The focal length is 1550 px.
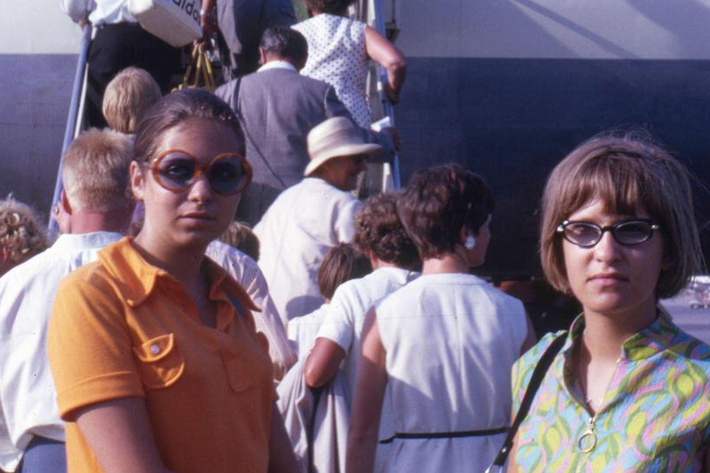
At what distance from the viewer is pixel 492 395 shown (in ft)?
13.7

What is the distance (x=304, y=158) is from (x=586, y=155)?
3637mm

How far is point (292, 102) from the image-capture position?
20.1 feet

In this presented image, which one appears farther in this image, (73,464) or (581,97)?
(581,97)

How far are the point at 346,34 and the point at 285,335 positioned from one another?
8.55 feet

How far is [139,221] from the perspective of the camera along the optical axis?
14.5ft

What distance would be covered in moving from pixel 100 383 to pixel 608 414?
844 mm

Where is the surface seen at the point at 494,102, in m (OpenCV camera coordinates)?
(0.91, -0.87, 10.02)

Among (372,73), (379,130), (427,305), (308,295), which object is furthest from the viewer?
(372,73)

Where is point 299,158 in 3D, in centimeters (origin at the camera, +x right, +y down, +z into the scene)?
(-22, -31, 620)

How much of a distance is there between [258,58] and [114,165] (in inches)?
141

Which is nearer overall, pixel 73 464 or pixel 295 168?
pixel 73 464

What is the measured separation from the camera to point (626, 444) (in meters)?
2.45

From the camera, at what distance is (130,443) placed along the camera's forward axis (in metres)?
2.59

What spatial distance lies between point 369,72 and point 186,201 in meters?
5.44

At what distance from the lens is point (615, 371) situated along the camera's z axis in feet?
8.37

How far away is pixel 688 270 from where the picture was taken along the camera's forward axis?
103 inches

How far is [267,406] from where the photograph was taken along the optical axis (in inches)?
115

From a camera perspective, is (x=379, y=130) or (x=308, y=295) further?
(x=379, y=130)

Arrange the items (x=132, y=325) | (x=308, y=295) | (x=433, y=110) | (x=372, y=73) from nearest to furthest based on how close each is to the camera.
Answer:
(x=132, y=325)
(x=308, y=295)
(x=372, y=73)
(x=433, y=110)

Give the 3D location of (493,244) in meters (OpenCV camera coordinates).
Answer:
(0.94, 0.05, 10.46)

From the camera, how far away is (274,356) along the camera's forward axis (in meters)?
4.50

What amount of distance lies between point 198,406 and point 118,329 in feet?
0.63
